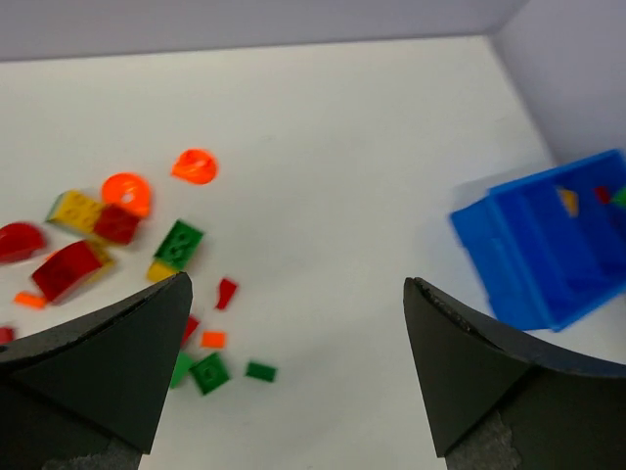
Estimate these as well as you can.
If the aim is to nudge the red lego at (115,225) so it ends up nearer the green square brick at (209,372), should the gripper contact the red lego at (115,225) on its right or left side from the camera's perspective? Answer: left
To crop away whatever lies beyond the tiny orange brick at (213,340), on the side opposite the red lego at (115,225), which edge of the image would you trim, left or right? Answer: right
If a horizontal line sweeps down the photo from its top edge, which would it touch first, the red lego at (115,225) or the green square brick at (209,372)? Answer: the red lego
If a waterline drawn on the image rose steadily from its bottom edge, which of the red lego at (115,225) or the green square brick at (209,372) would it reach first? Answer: the green square brick
